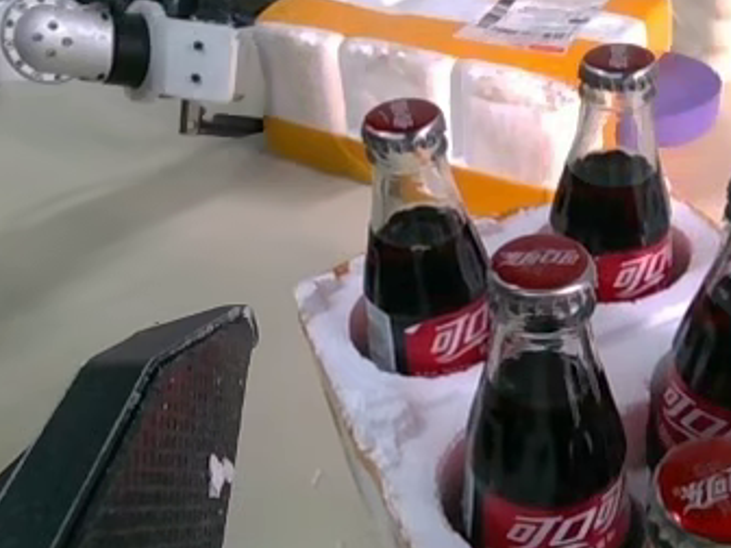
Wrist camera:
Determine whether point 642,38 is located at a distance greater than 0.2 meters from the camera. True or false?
true
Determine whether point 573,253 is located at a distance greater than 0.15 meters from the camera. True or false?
true
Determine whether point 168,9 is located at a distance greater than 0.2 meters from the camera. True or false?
true
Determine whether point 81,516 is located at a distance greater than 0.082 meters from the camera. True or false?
false
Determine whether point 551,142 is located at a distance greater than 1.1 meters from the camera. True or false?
false
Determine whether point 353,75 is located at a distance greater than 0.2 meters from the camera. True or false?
true
